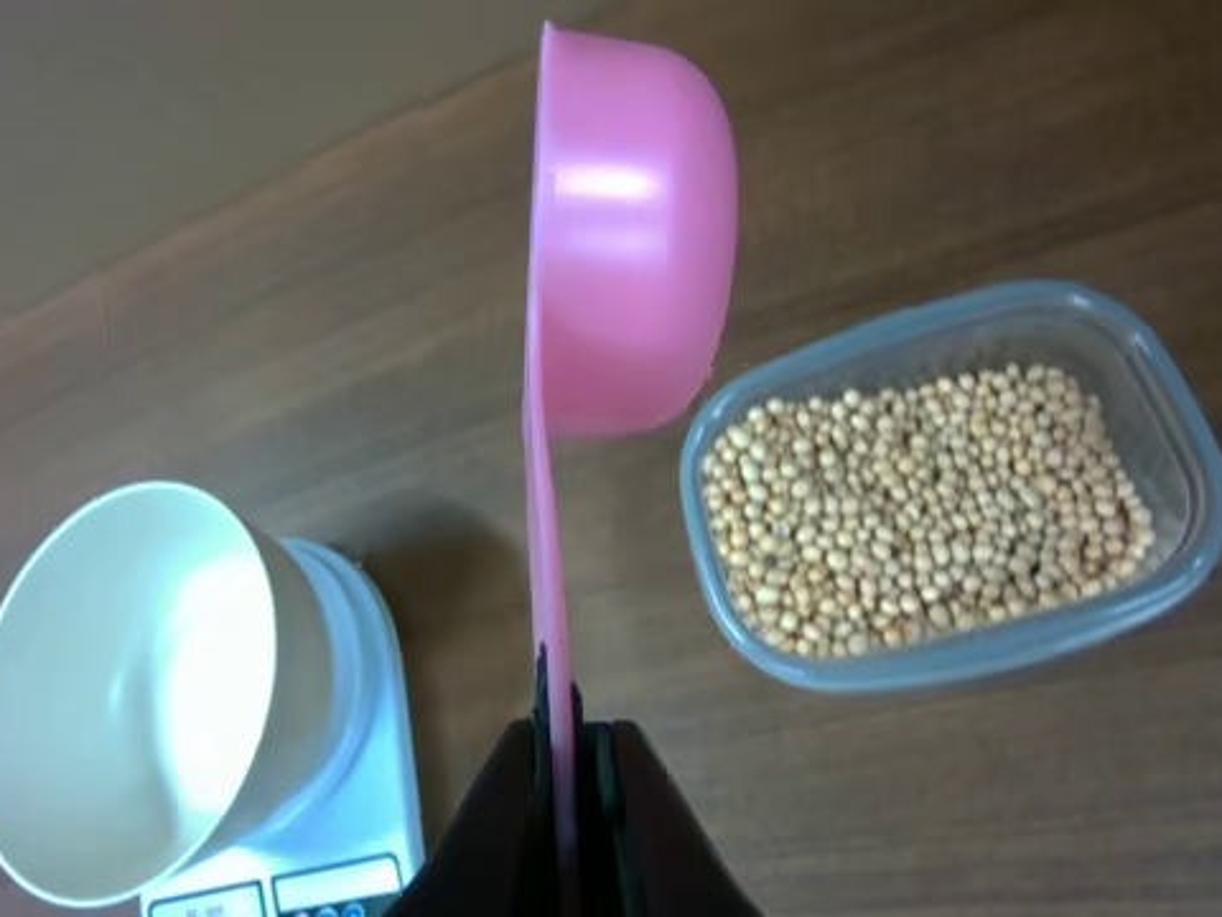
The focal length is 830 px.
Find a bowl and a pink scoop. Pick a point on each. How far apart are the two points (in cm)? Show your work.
Bowl: at (1052, 322), depth: about 27.6 cm
Pink scoop: at (632, 220), depth: about 11.1 cm
Gap across the image: about 15.4 cm
Depth gap = 27.6 - 11.1 = 16.5 cm
Distance = sqrt(gap across the image^2 + depth gap^2) = sqrt(15.4^2 + 16.5^2) = 22.6 cm
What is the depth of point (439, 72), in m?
0.50
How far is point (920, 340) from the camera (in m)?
0.29
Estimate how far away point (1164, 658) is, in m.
0.29
